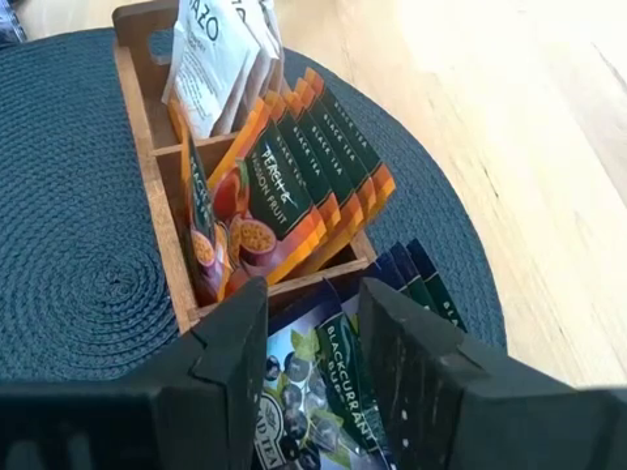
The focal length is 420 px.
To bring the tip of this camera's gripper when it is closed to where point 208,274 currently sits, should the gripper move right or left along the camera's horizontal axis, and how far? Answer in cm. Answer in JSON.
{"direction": "left", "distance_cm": 4.1}

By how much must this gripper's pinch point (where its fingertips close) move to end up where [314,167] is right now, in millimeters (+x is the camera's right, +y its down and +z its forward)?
(-1, -43, 46)

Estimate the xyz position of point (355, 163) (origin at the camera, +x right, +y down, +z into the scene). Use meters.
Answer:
(0.015, -0.026, 0.155)

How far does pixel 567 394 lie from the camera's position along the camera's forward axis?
4.5 cm

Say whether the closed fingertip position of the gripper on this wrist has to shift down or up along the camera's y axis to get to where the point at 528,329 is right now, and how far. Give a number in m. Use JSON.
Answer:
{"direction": "down", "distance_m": 0.028}

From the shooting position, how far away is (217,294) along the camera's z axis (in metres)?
0.153

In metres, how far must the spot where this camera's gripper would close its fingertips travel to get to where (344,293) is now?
0.048

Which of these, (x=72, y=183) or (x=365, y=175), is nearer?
(x=365, y=175)

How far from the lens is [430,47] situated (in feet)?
1.035

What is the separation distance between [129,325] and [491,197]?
0.209 m

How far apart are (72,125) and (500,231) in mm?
258

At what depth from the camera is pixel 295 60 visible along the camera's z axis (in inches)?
11.57

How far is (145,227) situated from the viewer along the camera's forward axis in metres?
0.217

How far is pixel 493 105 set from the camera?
0.292m

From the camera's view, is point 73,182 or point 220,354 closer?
point 220,354

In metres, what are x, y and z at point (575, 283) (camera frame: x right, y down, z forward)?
(0.136, 0.026, 0.231)

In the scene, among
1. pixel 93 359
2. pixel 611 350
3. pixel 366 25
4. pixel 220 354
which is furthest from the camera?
pixel 366 25

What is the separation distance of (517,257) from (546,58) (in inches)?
6.96

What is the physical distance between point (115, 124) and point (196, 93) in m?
0.092

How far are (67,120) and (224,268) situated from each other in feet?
0.569

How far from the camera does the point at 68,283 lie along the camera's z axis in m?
0.198

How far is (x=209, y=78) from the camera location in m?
0.182

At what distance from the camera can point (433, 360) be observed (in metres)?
0.069

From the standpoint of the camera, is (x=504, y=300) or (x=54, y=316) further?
(x=504, y=300)

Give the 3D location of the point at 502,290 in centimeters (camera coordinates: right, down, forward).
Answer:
(9.6, 2.8, 22.5)

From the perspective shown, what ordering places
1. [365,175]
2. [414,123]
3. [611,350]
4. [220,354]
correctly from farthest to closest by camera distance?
[414,123] > [611,350] > [365,175] > [220,354]

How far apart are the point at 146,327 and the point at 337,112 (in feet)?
0.422
